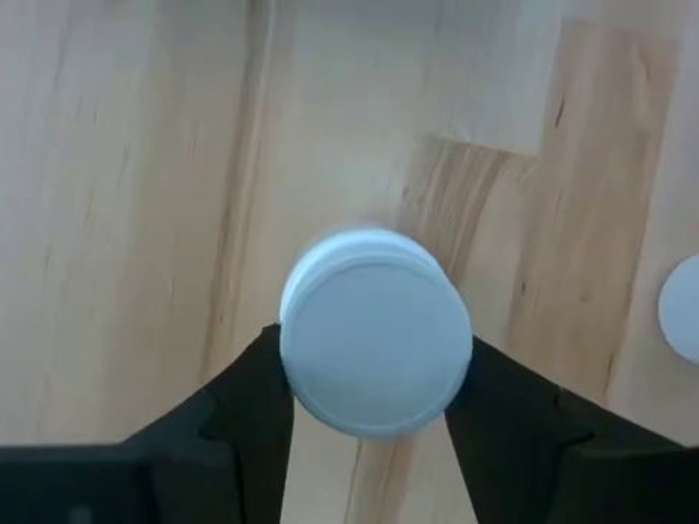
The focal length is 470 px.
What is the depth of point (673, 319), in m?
0.17
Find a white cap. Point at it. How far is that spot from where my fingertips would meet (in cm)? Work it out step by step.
Where the fingertips would meet: pixel (368, 348), depth ≈ 11.0 cm
White cap: pixel (376, 332), depth ≈ 8.5 cm
Ahead = object depth - fingertip depth = 8.5 - 11.0 = -2.5 cm
Right of the fingertips ≈ -0.1 cm
Down from the fingertips ≈ -0.7 cm
Distance = √(ahead² + right² + down²) = √((-2.5)² + (-0.1)² + (-0.7)²) = 2.6 cm
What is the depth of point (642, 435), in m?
0.06
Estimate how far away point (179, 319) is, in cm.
17.3
